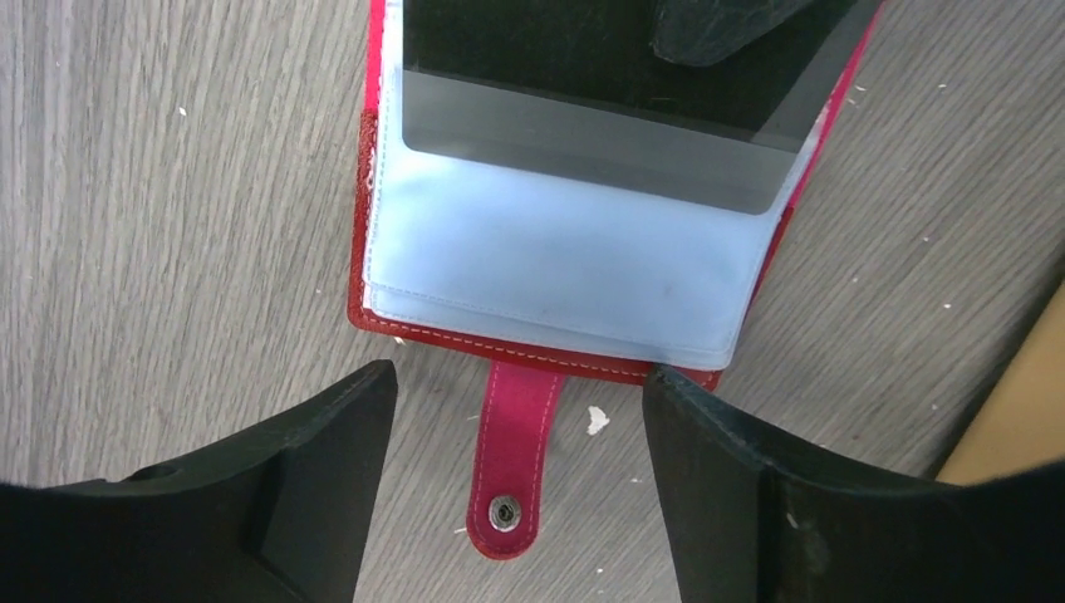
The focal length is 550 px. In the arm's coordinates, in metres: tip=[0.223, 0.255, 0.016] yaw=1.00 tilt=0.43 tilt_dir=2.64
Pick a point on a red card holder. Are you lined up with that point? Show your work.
Red card holder: at (530, 367)
Spot straight below the gripper: (515, 372)
Gap right in the image ≈ 0.004 m
Gap up in the image ≈ 0.003 m
Image right, in the arm's axes = (cos(yaw), sin(yaw)) = (cos(1.00), sin(1.00)) = (0.540, 0.841)
Image up, in the arm's axes = (-sin(yaw), cos(yaw)) = (-0.841, 0.540)
Move = gap right × image right + gap up × image up = 0.004 × (0.540, 0.841) + 0.003 × (-0.841, 0.540) = (0.000, 0.005) m
Goal = tip + move = (0.223, 0.255) + (0.000, 0.005) = (0.223, 0.260) m
Distance to move = √(0.000² + 0.005²) = 0.005 m
Lined up (within 0.02 m)? 0.005 < 0.02, so yes
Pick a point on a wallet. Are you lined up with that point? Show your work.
Wallet: at (560, 275)
Spot straight below the gripper: (515, 372)
Gap right in the image ≈ 0.012 m
Gap up in the image ≈ 0.031 m
Image right, in the arm's axes = (cos(yaw), sin(yaw)) = (cos(1.00), sin(1.00)) = (0.540, 0.841)
Image up, in the arm's axes = (-sin(yaw), cos(yaw)) = (-0.841, 0.540)
Move = gap right × image right + gap up × image up = 0.012 × (0.540, 0.841) + 0.031 × (-0.841, 0.540) = (-0.020, 0.027) m
Goal = tip + move = (0.223, 0.255) + (-0.020, 0.027) = (0.203, 0.282) m
Distance to move = √((-0.020)² + 0.027²) = 0.034 m
Lined up (within 0.02 m)? 0.034 ≥ 0.02, so no
